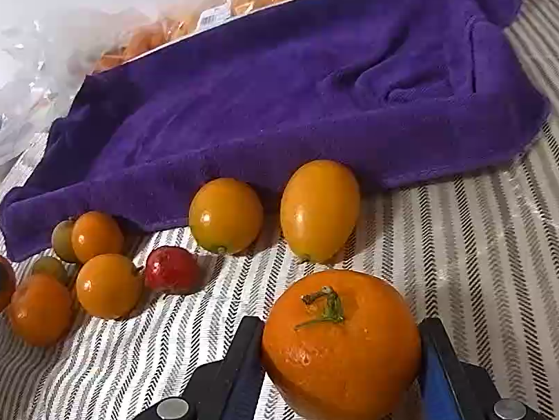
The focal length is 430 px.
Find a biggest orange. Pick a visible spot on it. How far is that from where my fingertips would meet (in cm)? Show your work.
Where the fingertips would meet: pixel (344, 336), depth ≈ 12.9 cm
Biggest orange: pixel (341, 340), depth ≈ 9.7 cm
Forward = object depth - fingertip depth = 9.7 - 12.9 = -3.2 cm
Right of the fingertips ≈ -0.1 cm
Down from the fingertips ≈ -0.8 cm
Straight-line distance = √(forward² + right² + down²) = √((-3.2)² + (-0.1)² + (-0.8)²) = 3.3 cm
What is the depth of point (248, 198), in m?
0.181
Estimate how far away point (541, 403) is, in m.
0.106
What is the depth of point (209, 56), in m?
0.355
